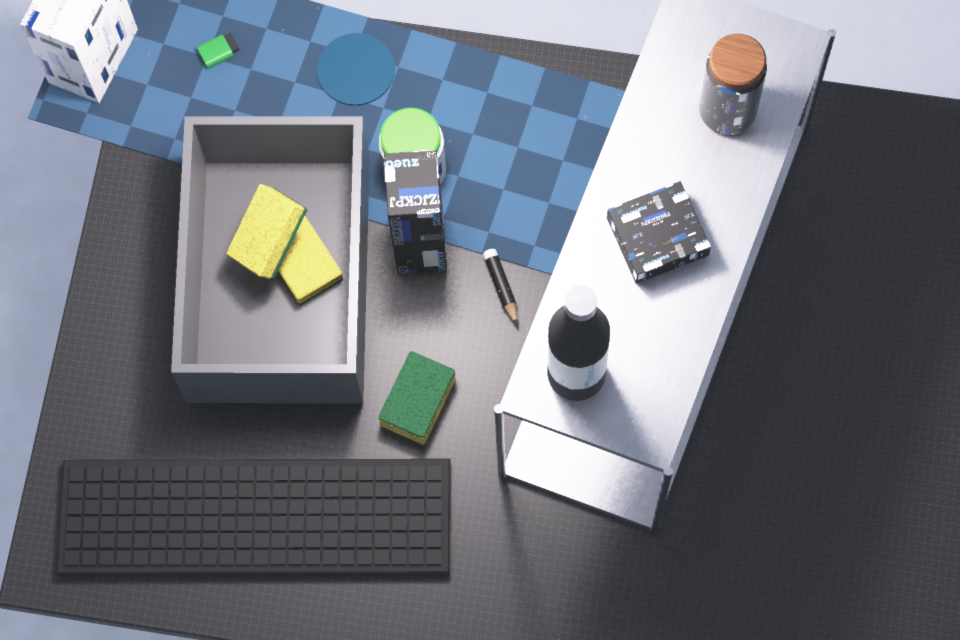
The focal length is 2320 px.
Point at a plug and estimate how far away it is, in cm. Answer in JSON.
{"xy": [217, 50], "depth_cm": 274.7}
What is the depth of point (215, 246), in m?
2.683
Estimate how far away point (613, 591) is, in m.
2.554
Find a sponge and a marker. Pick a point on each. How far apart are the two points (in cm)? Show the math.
Sponge: pixel (308, 266), depth ≈ 264.5 cm
Marker: pixel (501, 283), depth ≈ 264.8 cm
Gap in the image plane ≈ 22.1 cm
Depth gap = 264.8 − 264.5 = 0.3 cm
Total distance = √(gap in the image plane² + depth gap²) = √(22.1² + 0.3²) = 22.1 cm
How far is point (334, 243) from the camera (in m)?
2.681
